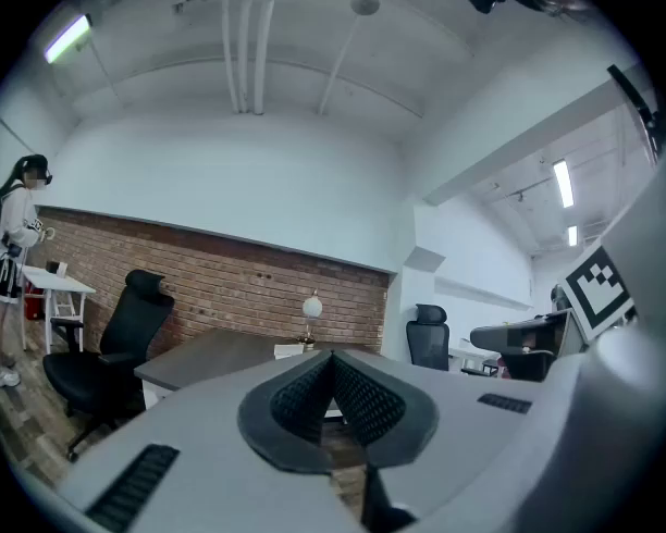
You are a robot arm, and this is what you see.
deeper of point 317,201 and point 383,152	Point 383,152.
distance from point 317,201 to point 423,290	1.21 metres.
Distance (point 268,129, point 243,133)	0.23 metres.
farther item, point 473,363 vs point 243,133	Point 473,363.
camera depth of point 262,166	1.16 metres.
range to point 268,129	1.24 metres.
